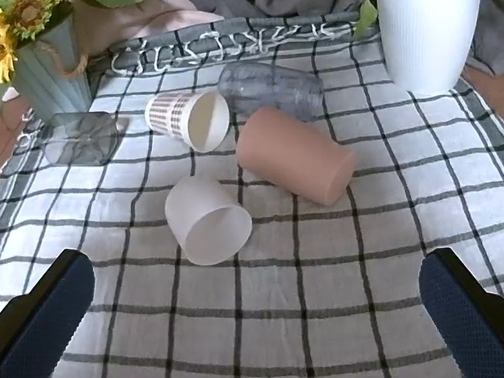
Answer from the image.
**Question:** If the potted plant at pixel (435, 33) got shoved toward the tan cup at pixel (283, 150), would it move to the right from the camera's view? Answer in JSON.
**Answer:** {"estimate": "no"}

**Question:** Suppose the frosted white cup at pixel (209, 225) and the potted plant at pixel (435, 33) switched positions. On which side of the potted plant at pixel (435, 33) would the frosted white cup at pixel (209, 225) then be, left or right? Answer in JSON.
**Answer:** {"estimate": "right"}

